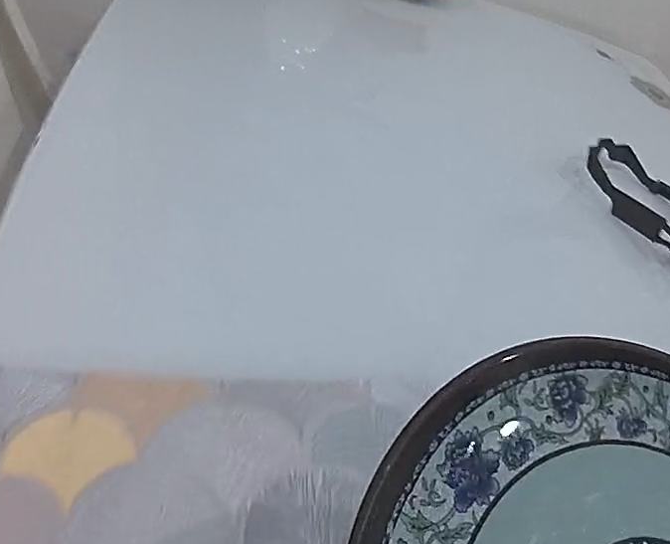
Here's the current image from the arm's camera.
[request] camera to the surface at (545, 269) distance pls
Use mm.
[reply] Approximately 386 mm
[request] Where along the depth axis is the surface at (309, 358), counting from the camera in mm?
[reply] Approximately 286 mm
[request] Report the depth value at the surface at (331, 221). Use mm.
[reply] Approximately 367 mm
